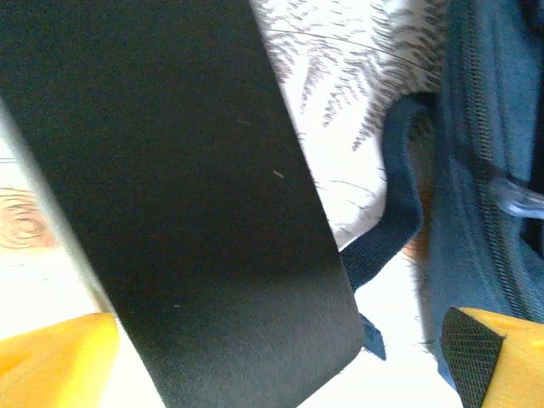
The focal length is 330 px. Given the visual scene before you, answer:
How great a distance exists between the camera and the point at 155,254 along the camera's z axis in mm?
95

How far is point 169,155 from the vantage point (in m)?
0.096

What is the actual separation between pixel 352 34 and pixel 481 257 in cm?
10.7

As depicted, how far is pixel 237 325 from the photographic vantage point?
0.353 ft

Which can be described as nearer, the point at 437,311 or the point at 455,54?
the point at 455,54

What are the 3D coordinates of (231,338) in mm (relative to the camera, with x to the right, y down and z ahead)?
(-14, 43, 107)

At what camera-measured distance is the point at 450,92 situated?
0.127m

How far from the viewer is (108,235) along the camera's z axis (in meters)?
0.088

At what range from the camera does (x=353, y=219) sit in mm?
157

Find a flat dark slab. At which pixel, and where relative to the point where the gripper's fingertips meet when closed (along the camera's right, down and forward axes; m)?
[195,195], offset (-0.026, -0.037, 0.007)

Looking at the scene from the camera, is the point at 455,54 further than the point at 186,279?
Yes

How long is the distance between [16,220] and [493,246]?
0.167 m

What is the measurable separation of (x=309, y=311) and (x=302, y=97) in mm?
87

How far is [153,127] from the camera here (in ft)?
0.308

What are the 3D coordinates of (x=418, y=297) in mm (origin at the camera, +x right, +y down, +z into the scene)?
(78, 50, 178)

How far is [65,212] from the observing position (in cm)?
8.4

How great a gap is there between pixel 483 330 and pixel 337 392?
0.370ft

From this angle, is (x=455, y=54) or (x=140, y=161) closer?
(x=140, y=161)
